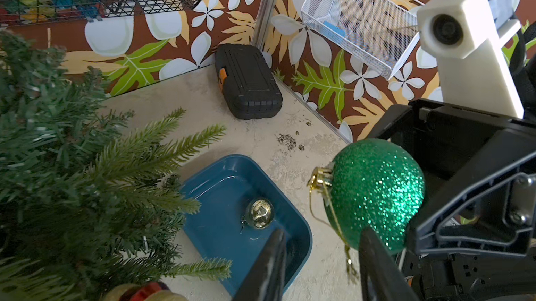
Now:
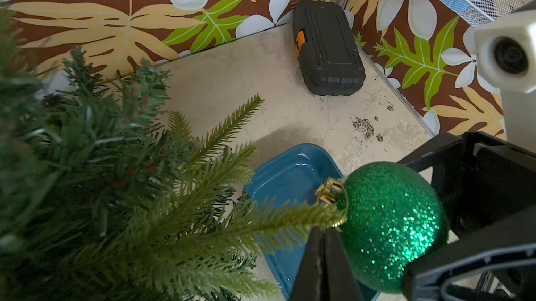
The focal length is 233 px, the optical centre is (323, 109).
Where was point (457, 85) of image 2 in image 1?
[355, 98]
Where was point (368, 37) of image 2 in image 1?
[286, 71]
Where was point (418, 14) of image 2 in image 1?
[317, 48]
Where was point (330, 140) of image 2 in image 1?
[257, 155]
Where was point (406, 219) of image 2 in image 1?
moved
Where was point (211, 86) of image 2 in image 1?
[136, 122]
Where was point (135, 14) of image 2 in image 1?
hidden
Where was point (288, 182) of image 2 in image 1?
[219, 194]
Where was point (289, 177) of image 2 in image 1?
[220, 189]
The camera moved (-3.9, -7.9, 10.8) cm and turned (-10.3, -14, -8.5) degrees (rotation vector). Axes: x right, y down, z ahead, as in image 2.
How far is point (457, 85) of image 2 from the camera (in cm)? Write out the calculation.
Same point in image 1: (355, 98)
Lens distortion: small
Corrected for the turn = (355, 98) rotated by (10.3, 14, 8.5) degrees = (423, 63)
Shift in x = 423 − 457 = -34 px
Pixels from centre = 423 − 323 = 100 px
Depth = (focal length × move right − pixels from centre × move ahead) / shift = (233 × (-3.9) − 100 × 10.8) / (-34) = (-908.7 − 1080) / (-34) = -1988.7 / (-34) = 58.5 cm
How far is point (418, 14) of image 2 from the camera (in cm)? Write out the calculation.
Same point in image 1: (317, 48)
Lens distortion: small, but non-square pixels can throw off triangulation
Depth by eye ≈ 58.5 cm
